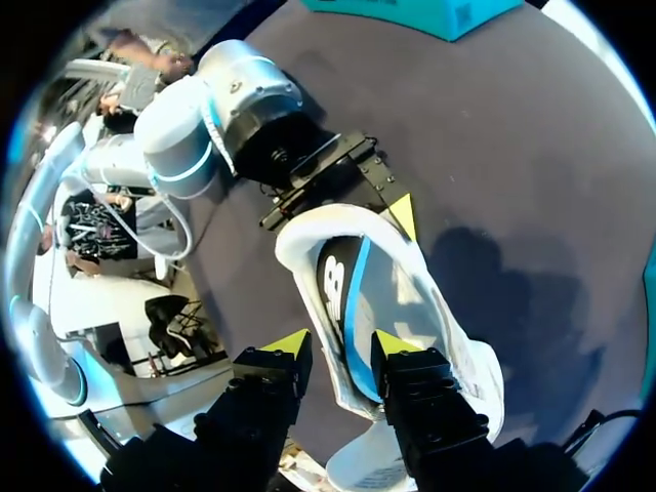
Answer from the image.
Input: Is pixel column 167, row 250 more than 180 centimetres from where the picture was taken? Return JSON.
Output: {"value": false}
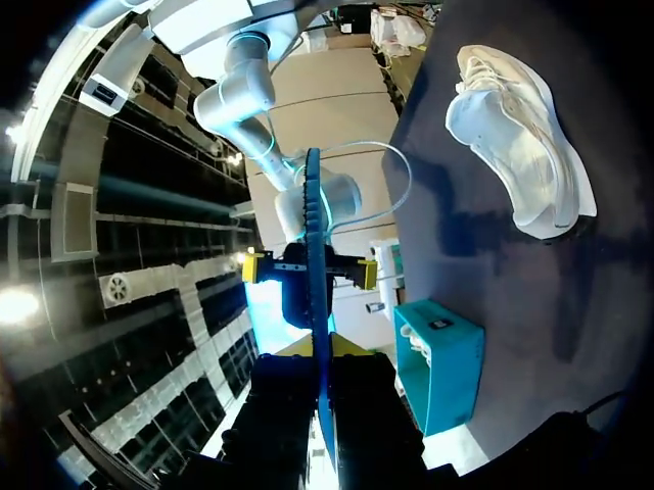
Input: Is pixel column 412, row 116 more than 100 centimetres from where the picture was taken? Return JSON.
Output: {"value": false}
